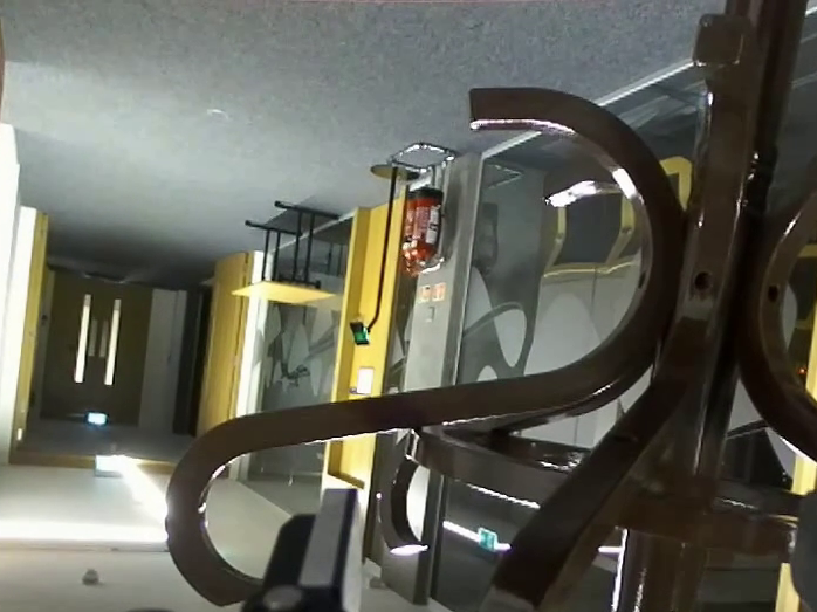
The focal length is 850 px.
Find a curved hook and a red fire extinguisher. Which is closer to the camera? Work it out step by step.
Curved hook: at (558, 393), depth ≈ 43.3 cm
Red fire extinguisher: at (424, 200), depth ≈ 581.1 cm
Depths: 43.3 < 581.1
Answer: curved hook
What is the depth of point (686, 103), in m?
4.179
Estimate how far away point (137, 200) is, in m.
6.737
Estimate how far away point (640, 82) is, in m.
3.983
